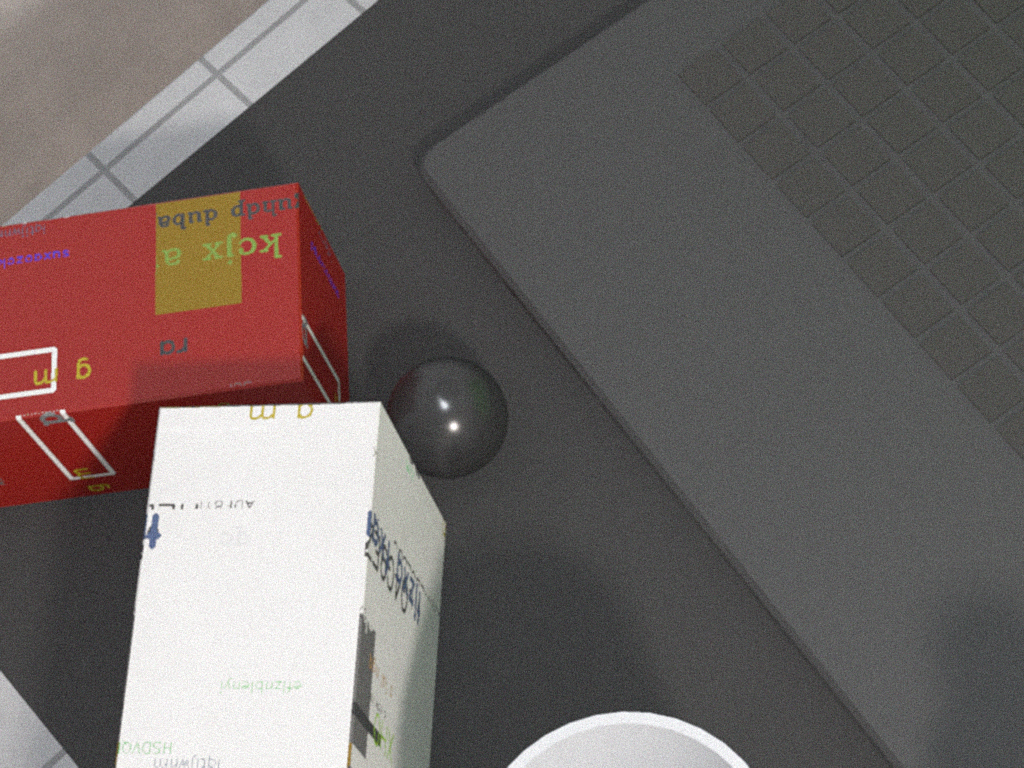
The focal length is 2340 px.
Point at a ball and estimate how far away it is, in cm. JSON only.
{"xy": [449, 416], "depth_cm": 74.0}
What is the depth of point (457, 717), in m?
0.74
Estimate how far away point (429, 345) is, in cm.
79.5
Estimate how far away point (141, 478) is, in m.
0.78
